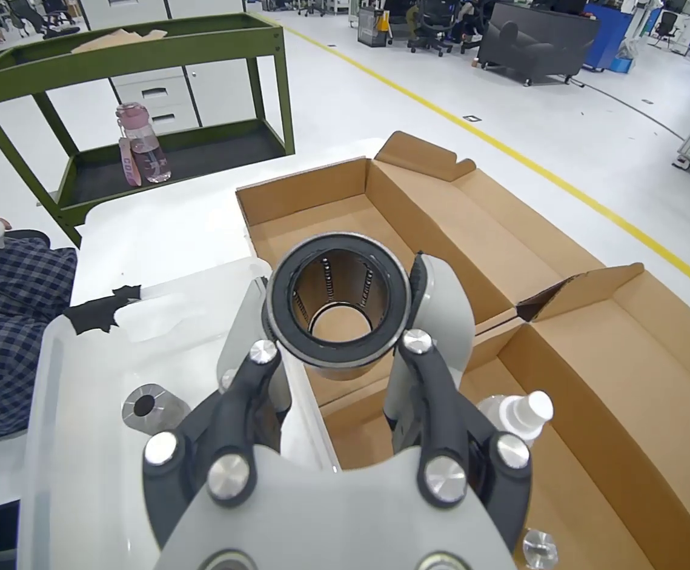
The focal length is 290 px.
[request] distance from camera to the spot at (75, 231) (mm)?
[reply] 745 mm
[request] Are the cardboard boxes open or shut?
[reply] Open
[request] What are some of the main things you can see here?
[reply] Gripper, metal cylinders, cardboard boxes, plastic bin, bottles, cart, sofa
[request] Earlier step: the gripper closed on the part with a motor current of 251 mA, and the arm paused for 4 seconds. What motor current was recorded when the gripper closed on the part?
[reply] 251 mA
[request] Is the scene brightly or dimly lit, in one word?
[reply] Brightly
